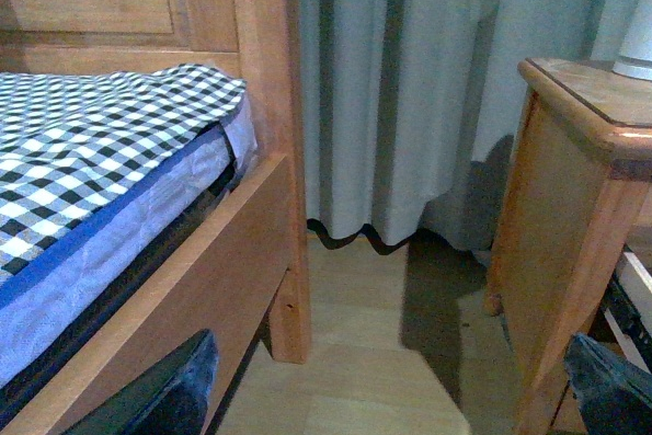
(1) Tell me how much farther the gripper must advance to line up with the checked mattress at (98,151). Answer in inches.
Solution: 8
(2) Is the checked mattress at (98,151) sitting left or right of the fingertips?
Solution: left
